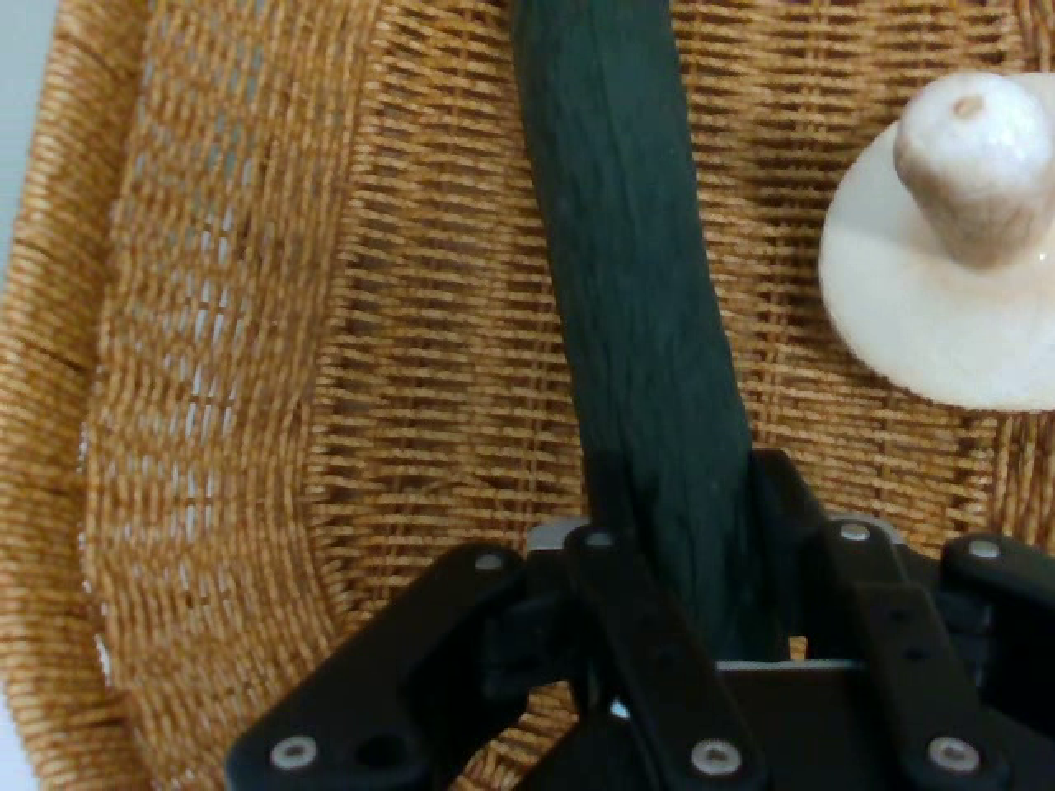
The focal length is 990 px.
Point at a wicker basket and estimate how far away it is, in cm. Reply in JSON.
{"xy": [246, 414], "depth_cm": 25.1}
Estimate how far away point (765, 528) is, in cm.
17.3
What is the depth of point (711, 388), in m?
0.188
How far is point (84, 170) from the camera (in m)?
0.214
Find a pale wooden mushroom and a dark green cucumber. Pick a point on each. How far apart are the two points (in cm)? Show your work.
Pale wooden mushroom: at (965, 231), depth ≈ 19.0 cm
Dark green cucumber: at (635, 295), depth ≈ 19.0 cm
Difference in the image plane ≈ 6.3 cm
Depth difference = 19.0 - 19.0 = 0.0 cm
Straight-line distance = √(difference in the image plane² + depth difference²) = √(6.3² + 0.0²) = 6.3 cm
